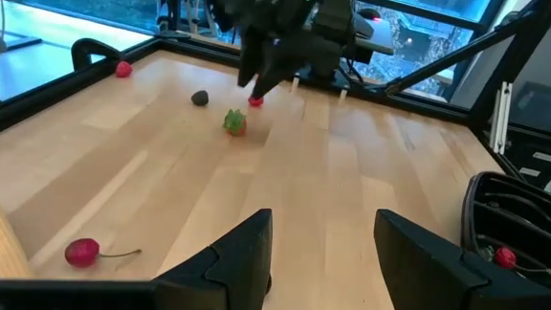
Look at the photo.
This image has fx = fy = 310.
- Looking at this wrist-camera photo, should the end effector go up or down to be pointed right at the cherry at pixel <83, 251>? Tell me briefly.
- Move the hand down.
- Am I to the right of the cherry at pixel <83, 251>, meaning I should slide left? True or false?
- true
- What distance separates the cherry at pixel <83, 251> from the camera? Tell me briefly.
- Somewhere near 234 millimeters.
